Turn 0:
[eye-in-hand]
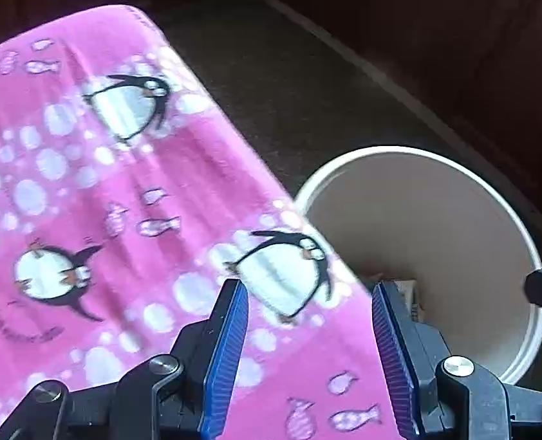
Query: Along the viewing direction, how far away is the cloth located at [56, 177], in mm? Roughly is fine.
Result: Approximately 212 millimeters
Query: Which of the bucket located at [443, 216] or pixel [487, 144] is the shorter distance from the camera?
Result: The bucket located at [443, 216]
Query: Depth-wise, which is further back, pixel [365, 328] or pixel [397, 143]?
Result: Pixel [397, 143]
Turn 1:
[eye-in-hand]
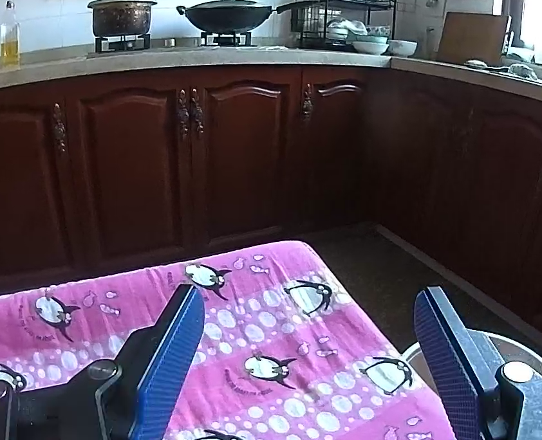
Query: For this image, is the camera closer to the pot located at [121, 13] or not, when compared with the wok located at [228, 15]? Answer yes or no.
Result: Yes
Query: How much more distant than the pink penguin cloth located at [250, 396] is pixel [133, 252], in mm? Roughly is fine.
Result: Approximately 968 millimeters
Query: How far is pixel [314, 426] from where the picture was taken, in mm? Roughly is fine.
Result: Approximately 331 millimeters
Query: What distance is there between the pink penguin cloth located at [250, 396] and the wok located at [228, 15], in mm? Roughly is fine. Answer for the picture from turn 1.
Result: Approximately 1337 millimeters
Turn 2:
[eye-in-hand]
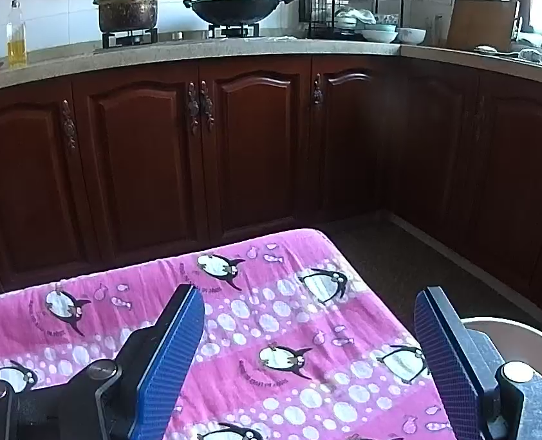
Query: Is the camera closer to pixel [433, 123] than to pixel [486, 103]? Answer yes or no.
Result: No
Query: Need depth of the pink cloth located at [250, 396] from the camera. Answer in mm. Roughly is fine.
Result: Approximately 354 millimeters
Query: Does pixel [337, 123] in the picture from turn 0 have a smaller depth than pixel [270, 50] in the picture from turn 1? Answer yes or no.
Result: Yes
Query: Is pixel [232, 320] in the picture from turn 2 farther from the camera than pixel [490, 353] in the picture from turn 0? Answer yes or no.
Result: Yes
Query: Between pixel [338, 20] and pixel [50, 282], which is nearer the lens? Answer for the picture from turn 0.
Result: Pixel [50, 282]
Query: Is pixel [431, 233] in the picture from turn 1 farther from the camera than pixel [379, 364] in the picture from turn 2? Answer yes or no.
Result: Yes
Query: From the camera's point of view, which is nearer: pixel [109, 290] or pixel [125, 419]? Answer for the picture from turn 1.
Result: Pixel [125, 419]
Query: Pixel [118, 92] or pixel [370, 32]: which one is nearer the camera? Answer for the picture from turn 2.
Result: Pixel [118, 92]
